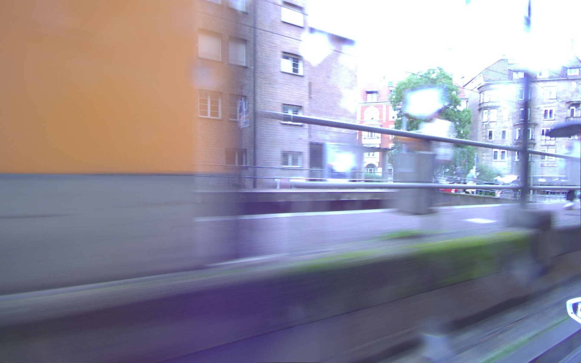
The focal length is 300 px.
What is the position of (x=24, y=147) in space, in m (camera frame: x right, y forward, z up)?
(-1.12, 1.24, 0.15)

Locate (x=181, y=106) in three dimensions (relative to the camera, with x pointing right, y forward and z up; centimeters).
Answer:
(-52, 140, 35)

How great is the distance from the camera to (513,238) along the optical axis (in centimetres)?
308

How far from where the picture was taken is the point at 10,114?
3.60ft

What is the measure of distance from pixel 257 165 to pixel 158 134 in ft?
1.93

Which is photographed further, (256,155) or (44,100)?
(256,155)

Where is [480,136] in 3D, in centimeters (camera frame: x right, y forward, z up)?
(3392, 5377, 822)

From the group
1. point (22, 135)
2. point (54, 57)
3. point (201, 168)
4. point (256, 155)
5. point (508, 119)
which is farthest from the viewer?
point (508, 119)

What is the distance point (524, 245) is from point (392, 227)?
4.69 feet

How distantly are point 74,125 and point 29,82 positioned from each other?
1.00 ft

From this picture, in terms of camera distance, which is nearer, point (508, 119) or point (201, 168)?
point (201, 168)

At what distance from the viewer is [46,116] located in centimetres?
127

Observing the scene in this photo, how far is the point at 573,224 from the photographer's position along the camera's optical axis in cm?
394

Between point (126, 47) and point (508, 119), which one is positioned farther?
point (508, 119)

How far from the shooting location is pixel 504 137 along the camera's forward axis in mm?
52788

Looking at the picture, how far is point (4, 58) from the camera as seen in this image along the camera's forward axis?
1043mm

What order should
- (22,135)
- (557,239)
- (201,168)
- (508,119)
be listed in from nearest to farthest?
(22,135)
(201,168)
(557,239)
(508,119)

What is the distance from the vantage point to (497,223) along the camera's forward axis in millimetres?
3556

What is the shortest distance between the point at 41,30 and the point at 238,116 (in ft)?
2.93

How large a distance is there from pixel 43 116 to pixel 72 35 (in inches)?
14.5

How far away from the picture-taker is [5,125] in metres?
1.08

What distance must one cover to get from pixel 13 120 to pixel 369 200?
45.2 feet

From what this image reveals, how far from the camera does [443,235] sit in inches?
114
